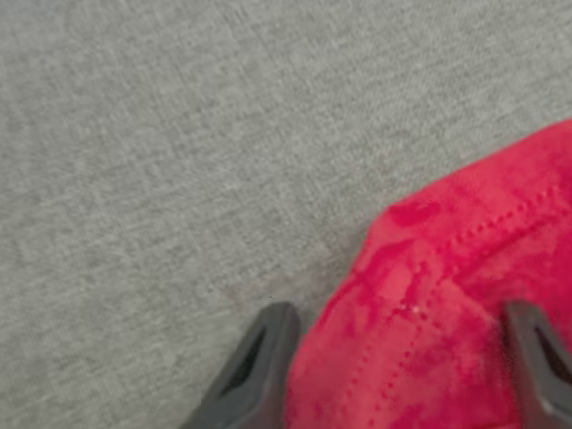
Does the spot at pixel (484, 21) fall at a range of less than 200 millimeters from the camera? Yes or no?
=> Yes
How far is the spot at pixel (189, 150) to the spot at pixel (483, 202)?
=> 55 millimeters
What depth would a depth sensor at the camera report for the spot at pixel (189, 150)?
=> 106 millimeters
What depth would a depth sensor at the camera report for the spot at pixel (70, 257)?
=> 98 millimeters
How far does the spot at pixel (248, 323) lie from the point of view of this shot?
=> 93 millimeters
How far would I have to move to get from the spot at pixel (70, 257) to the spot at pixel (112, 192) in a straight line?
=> 13 millimeters
